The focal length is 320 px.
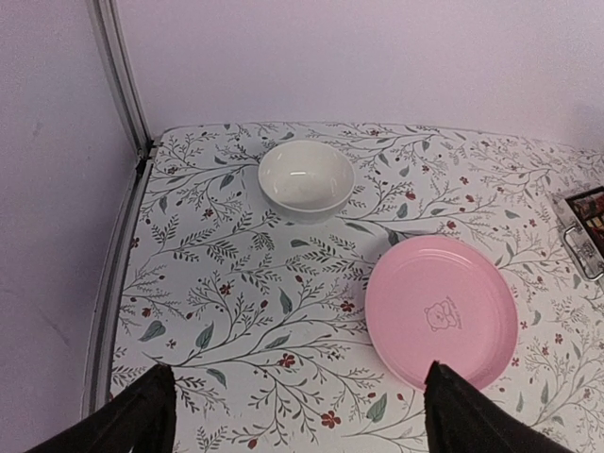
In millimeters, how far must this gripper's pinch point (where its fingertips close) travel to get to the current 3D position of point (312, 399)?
229

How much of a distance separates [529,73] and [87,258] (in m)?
0.787

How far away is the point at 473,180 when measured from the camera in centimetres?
48.2

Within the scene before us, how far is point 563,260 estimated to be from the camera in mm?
398

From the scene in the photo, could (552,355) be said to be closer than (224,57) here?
Yes

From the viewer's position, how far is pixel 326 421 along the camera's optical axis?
10.76 inches

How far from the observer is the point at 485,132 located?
574 millimetres

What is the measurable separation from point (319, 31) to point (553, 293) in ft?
1.678

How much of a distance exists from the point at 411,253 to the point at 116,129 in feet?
1.538

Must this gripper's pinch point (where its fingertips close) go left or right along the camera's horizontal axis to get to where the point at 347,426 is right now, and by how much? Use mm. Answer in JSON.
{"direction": "right", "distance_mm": 47}

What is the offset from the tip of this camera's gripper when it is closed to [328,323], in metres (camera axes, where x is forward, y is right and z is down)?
(0.242, 0.032, 0.057)

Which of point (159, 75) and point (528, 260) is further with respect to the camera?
point (159, 75)

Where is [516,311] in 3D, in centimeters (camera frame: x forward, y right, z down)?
(31.8, 26.3, 10.8)

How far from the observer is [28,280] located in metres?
0.236

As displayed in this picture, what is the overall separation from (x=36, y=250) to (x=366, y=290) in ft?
1.155

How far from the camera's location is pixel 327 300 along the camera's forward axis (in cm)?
35.2

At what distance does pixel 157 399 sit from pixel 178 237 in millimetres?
331

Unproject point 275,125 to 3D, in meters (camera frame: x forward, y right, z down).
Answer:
(0.531, -0.041, -0.166)

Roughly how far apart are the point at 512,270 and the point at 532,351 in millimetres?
120

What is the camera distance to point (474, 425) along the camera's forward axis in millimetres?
60

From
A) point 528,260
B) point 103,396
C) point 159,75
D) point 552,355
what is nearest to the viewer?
point 103,396

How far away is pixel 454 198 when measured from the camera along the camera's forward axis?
0.455 m

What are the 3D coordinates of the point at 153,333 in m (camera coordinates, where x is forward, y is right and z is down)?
(0.314, -0.160, 0.122)

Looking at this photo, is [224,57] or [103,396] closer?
[103,396]

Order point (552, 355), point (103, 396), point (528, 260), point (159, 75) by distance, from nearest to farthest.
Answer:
point (103, 396) < point (552, 355) < point (528, 260) < point (159, 75)

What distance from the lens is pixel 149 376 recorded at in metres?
0.081

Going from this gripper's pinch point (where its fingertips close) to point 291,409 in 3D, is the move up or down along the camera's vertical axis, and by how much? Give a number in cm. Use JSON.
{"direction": "down", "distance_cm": 13.1}
